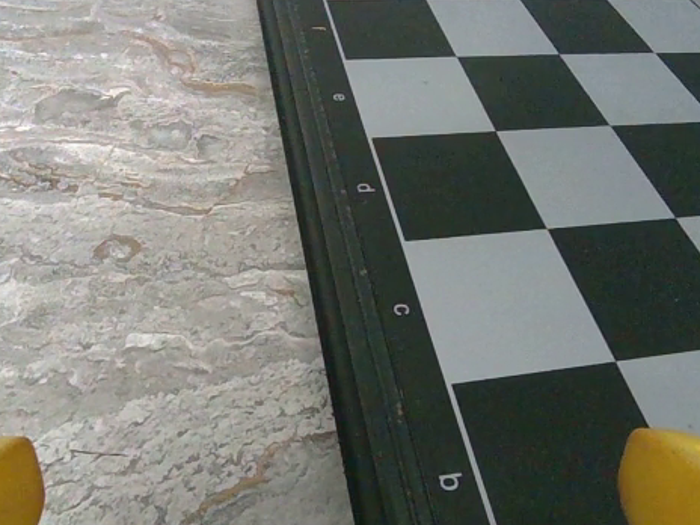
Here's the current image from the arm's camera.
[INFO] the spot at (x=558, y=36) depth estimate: 22 cm
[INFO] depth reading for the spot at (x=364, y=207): 16 cm
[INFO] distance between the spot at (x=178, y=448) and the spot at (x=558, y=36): 19 cm
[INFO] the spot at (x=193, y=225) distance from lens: 20 cm
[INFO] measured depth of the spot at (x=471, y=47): 21 cm
